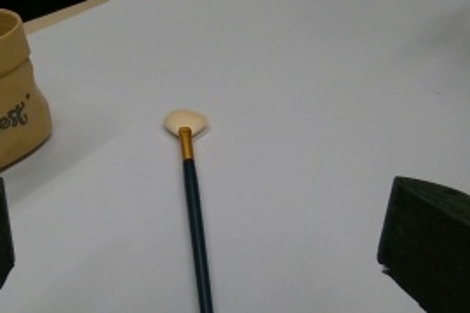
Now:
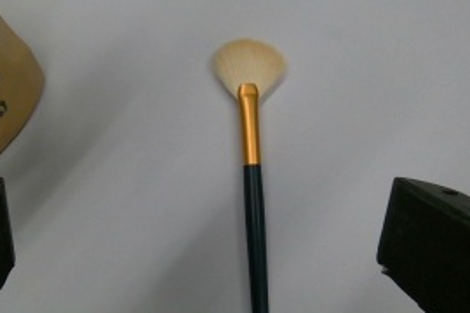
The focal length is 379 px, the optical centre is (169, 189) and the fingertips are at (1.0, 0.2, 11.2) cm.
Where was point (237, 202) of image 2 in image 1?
[180, 200]
